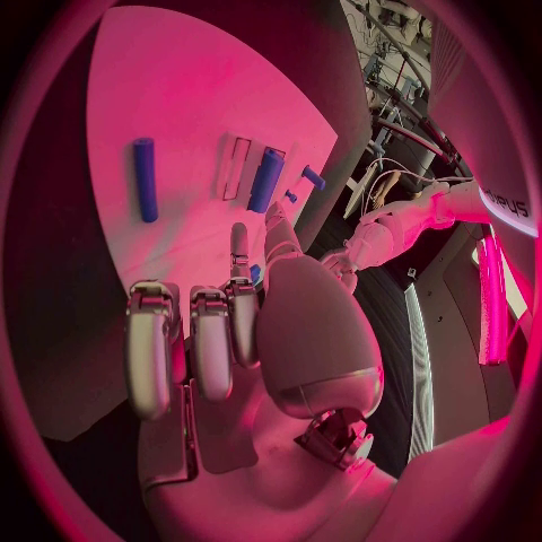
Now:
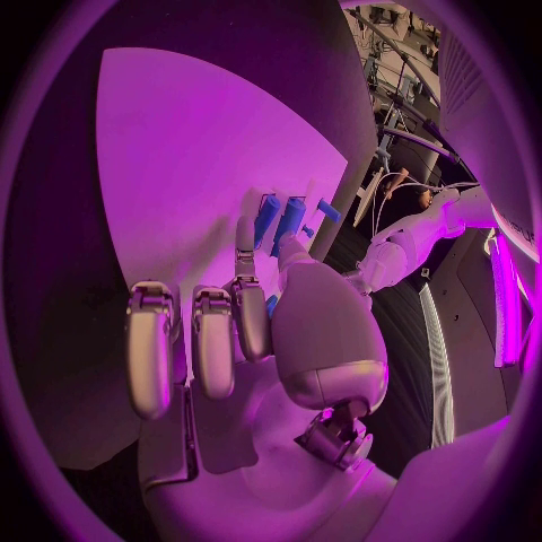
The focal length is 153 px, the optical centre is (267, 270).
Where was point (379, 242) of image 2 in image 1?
[367, 222]
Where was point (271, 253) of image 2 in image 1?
[248, 206]
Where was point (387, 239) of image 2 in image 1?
[375, 221]
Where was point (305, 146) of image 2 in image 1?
[291, 106]
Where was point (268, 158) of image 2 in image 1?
[251, 107]
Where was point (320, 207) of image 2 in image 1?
[305, 173]
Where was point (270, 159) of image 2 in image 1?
[253, 108]
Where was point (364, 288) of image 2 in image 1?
[350, 266]
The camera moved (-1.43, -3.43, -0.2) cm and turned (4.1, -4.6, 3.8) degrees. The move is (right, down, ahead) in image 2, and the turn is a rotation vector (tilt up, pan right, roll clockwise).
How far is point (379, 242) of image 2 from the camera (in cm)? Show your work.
In image 1: (367, 222)
Lens distortion: too large to triangulate
Depth by eye ≈ 32.1 cm
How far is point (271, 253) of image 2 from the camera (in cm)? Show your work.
In image 1: (248, 206)
Lens distortion: too large to triangulate
Depth by eye ≈ 19.8 cm
